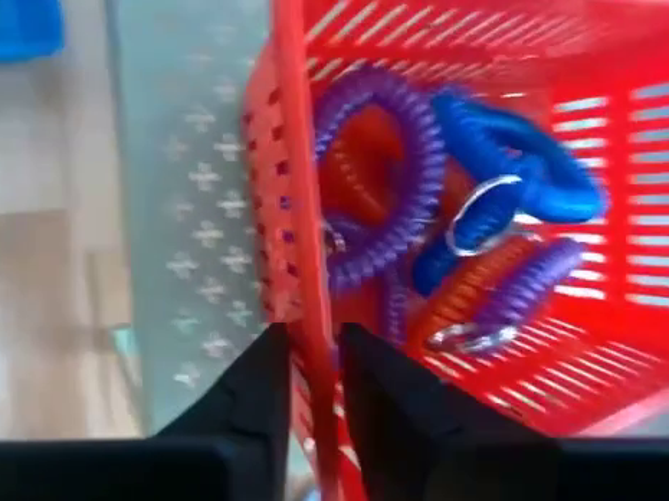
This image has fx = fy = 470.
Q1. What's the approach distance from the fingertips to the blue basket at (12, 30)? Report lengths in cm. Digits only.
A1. 14.2

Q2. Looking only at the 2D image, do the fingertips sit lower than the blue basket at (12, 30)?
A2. yes

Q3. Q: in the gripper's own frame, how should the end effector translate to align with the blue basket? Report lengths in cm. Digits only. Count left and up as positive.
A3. [13.5, 7.9]

